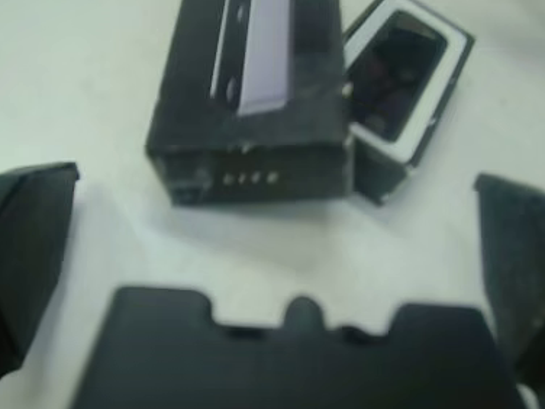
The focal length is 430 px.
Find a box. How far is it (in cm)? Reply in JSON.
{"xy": [252, 113], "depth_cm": 11.4}
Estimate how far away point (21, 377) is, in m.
0.099
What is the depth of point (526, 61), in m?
0.254
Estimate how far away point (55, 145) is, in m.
0.132
